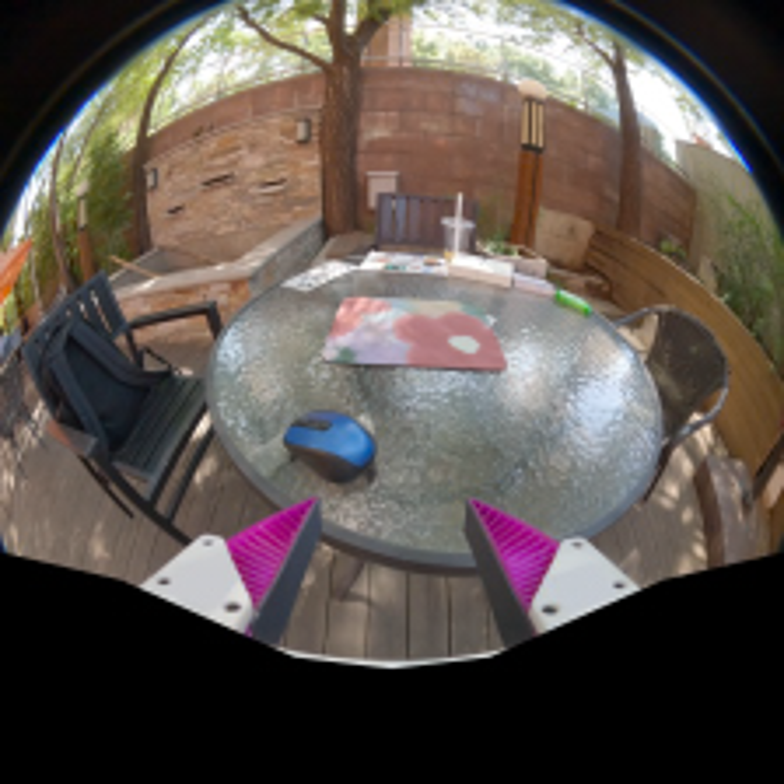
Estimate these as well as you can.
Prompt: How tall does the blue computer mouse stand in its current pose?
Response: 3.3 cm

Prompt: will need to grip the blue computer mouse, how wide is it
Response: 5.1 cm

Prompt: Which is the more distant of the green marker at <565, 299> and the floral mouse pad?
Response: the green marker

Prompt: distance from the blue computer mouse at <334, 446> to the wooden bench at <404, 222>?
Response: 132.7 cm

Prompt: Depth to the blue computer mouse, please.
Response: 26.0 cm

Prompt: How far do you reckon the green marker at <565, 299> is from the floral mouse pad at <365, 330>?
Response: 47.0 cm

